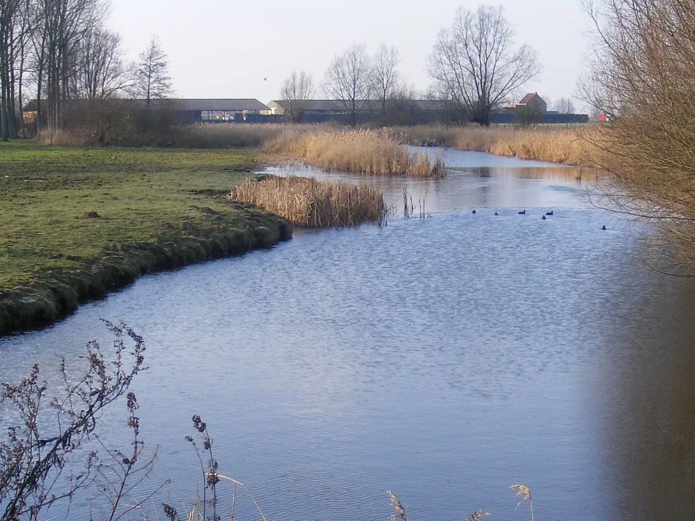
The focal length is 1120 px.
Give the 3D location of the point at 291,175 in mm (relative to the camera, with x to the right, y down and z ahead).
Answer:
(-1483, -2260, 29901)

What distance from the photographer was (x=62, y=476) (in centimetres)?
633

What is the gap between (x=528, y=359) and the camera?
9.64 metres

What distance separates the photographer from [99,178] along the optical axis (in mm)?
28136

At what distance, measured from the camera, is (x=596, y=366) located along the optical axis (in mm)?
9389

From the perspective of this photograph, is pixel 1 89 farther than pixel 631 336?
Yes

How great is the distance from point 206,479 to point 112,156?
35.1 meters

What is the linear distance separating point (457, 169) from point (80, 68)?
23.7 meters

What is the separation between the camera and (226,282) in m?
14.0

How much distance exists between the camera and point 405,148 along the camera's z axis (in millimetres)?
33571

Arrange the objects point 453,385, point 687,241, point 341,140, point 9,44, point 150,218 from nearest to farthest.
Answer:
1. point 453,385
2. point 687,241
3. point 150,218
4. point 341,140
5. point 9,44

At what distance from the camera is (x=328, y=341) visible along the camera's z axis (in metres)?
10.4

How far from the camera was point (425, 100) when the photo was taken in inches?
2965

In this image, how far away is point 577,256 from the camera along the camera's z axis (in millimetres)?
15784

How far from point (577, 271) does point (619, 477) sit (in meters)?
7.98

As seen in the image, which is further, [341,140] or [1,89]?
[1,89]

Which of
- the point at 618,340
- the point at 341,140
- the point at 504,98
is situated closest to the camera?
the point at 618,340

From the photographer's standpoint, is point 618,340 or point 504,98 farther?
point 504,98

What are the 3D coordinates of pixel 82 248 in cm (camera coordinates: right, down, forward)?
(-344, -15, 1456)

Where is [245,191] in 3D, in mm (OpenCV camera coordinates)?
(-2080, -1406, 22832)

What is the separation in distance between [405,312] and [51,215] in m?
8.13

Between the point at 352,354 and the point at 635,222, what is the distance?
1030cm

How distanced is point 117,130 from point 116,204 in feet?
88.2
